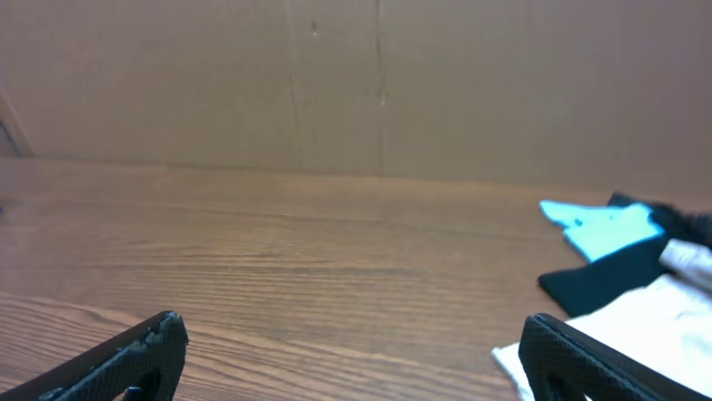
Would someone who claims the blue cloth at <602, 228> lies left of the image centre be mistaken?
yes
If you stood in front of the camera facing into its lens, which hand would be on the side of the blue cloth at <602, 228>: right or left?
left
